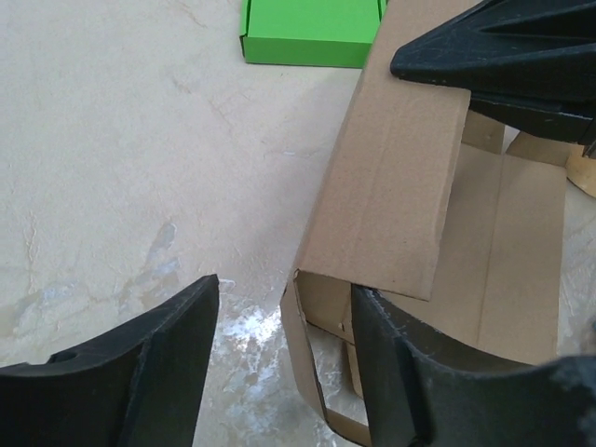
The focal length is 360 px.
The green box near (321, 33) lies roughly 25.4cm from the fingertips.
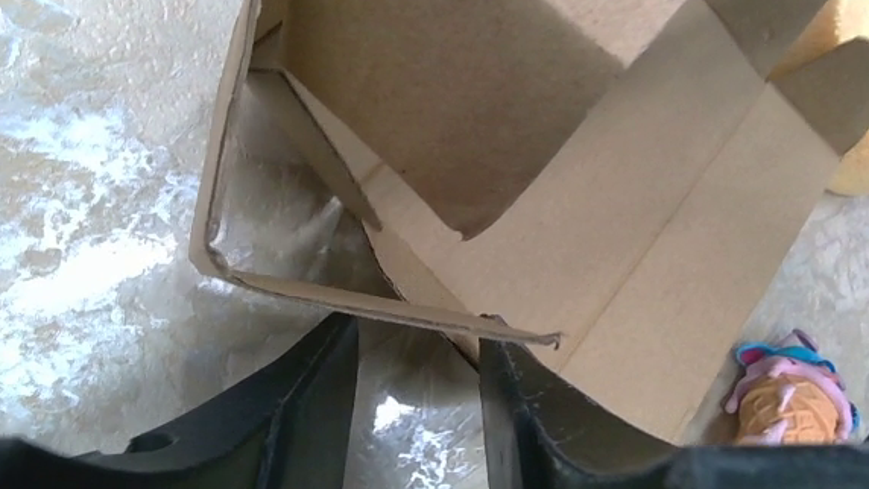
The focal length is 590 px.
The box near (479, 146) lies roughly 7.2cm from the fingertips.
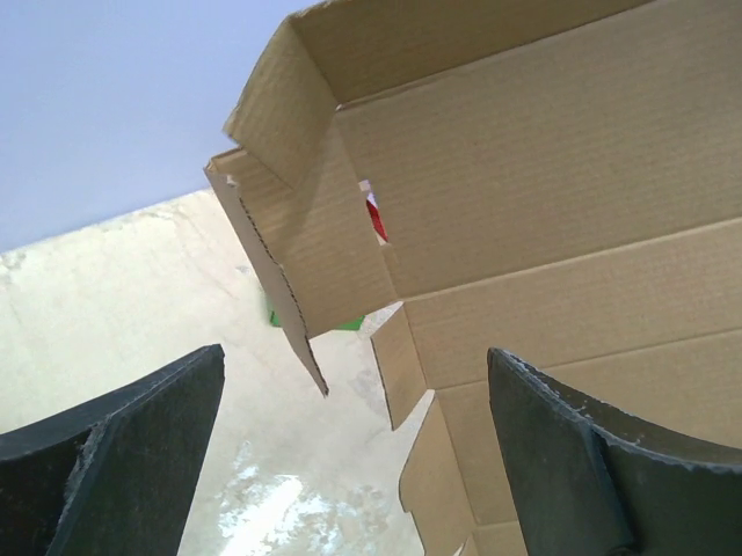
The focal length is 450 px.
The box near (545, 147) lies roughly 11.3cm from the fingertips.
